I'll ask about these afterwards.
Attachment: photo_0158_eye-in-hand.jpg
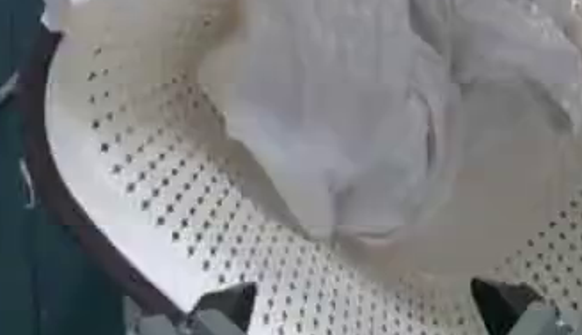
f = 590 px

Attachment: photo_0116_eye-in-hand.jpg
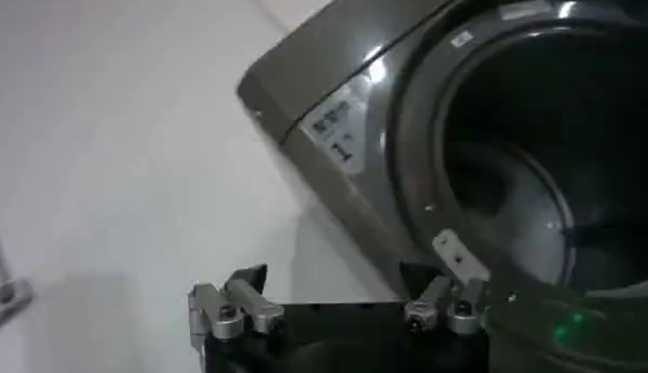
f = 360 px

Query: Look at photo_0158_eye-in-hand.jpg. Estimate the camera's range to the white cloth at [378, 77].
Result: 40.2 centimetres.
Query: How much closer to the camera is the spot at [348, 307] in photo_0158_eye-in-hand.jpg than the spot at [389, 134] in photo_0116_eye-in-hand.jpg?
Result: 8.9 centimetres.
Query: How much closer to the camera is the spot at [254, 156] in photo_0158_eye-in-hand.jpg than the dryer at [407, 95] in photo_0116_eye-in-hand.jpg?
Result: 12.2 centimetres.
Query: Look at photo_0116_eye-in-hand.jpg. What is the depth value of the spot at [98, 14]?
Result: 178.2 centimetres.
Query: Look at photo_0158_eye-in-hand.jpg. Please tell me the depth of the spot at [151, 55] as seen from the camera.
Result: 37.7 centimetres.
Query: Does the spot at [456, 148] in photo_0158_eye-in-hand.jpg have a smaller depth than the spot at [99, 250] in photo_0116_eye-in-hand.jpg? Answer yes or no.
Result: Yes.
